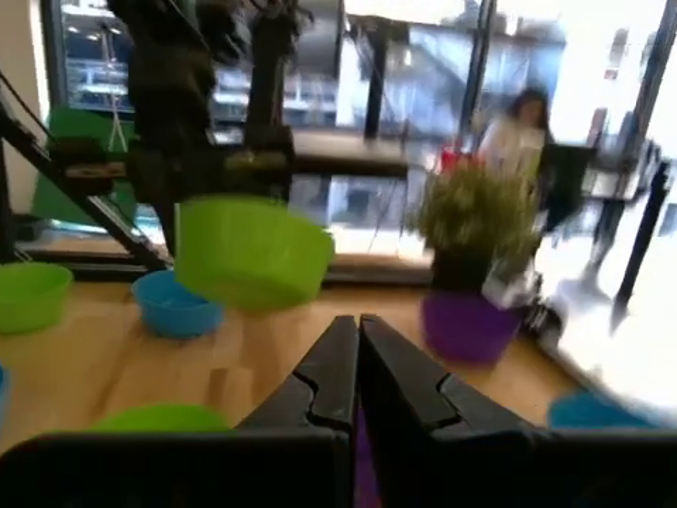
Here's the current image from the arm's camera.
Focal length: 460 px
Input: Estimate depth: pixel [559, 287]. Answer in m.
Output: 3.346m
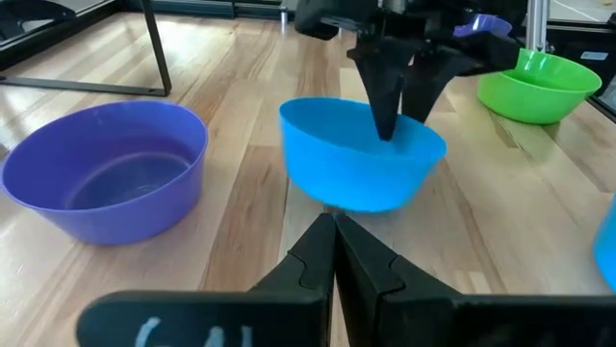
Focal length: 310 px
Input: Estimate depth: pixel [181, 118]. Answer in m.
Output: 0.237m
